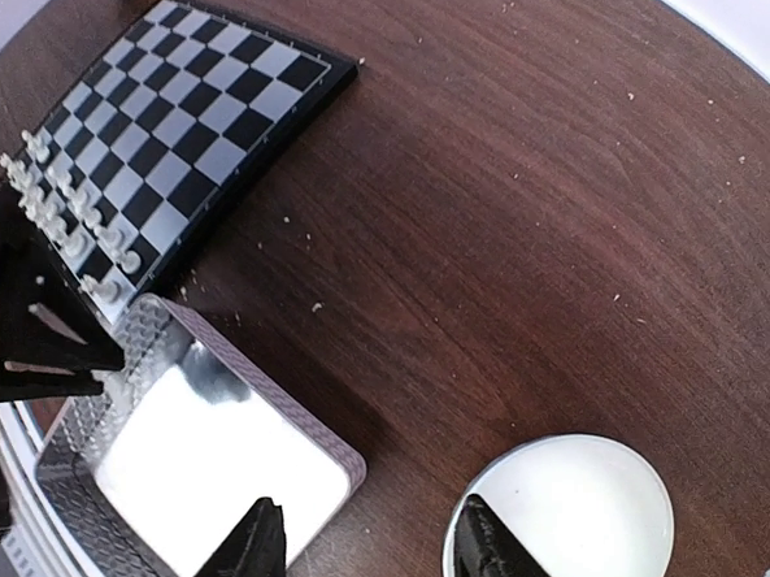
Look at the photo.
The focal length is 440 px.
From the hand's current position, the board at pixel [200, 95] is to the left.
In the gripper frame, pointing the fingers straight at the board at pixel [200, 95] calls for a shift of 14 centimetres left and 10 centimetres up.
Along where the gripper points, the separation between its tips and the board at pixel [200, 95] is 30 centimetres.
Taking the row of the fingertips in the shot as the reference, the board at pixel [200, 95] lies above it.
